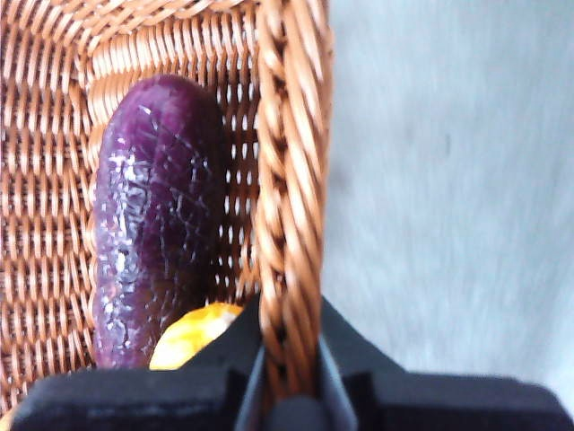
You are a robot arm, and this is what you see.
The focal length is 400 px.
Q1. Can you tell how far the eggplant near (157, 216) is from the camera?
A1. 6.0 in.

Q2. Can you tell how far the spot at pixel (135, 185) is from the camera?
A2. 5.9 in.

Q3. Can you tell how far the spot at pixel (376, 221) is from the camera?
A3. 10.4 in.

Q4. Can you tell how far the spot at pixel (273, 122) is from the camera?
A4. 3.6 in.

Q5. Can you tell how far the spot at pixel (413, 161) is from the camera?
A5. 10.1 in.

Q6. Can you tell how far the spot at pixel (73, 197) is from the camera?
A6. 8.9 in.

